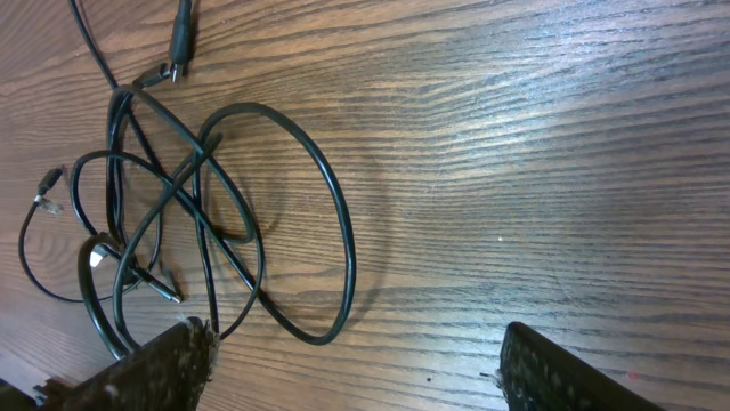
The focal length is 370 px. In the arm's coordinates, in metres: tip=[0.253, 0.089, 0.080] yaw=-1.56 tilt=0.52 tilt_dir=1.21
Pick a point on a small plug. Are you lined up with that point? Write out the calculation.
Small plug: at (178, 51)
Spot straight below the gripper: (454, 237)
Error right in the picture ≈ -0.175 m
Error up in the picture ≈ 0.092 m
Picture right, in the arm's axes = (cos(yaw), sin(yaw)) = (cos(-1.56), sin(-1.56)) = (0.011, -1.000)
Picture up, in the arm's axes = (-sin(yaw), cos(yaw)) = (1.000, 0.011)
Move = error right × picture right + error up × picture up = -0.175 × (0.011, -1.000) + 0.092 × (1.000, 0.011) = (0.090, 0.176) m
New position = tip + move = (0.253, 0.089) + (0.090, 0.176) = (0.343, 0.265) m
Length of the move = √(0.090² + 0.176²) = 0.198 m
Lined up (within 0.02 m)? 0.198 ≥ 0.02, so no
